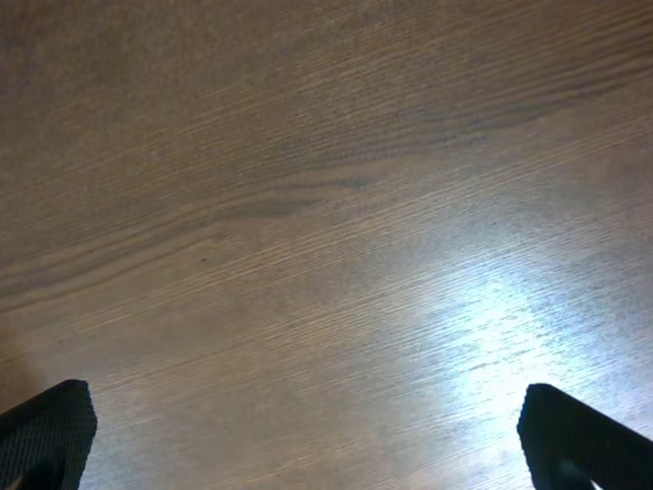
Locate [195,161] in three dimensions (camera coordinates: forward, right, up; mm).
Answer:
(266, -80, 51)

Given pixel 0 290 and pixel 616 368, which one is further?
pixel 616 368

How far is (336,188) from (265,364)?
0.425 feet

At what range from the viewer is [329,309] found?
11.72 inches

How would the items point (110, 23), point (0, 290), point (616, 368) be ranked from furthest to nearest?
point (616, 368) > point (0, 290) > point (110, 23)

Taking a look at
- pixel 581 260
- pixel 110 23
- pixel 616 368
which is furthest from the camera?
pixel 616 368

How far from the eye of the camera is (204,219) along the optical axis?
27.5cm

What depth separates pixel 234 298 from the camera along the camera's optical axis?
29.0 cm

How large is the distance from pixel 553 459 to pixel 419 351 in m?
0.231

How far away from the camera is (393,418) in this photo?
0.324m

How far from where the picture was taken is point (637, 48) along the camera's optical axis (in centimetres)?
27.6

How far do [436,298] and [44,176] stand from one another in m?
0.262

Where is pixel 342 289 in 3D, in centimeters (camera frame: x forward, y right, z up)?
(29.5, 1.0, -2.9)

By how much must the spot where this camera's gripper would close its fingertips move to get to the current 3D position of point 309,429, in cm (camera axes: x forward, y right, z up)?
(22.5, -0.8, -9.9)

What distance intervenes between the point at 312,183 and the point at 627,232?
0.217 meters

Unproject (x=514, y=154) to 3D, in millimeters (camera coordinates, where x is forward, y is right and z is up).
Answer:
(284, 119, 57)

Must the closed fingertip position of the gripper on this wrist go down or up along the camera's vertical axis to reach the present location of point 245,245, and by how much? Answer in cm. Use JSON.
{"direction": "up", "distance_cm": 3.4}

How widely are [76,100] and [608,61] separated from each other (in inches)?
12.66

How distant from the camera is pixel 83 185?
26.2 cm

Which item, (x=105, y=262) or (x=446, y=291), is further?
(x=446, y=291)

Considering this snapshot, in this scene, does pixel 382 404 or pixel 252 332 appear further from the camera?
pixel 382 404

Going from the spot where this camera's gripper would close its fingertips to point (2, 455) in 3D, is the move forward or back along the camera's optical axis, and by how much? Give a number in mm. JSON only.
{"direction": "back", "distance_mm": 29}

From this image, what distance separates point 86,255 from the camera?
0.895 feet

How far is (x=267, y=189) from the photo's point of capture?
0.274m

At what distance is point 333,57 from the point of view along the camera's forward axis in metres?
0.260

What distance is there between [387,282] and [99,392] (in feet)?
0.692

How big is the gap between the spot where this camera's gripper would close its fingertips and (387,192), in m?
0.204
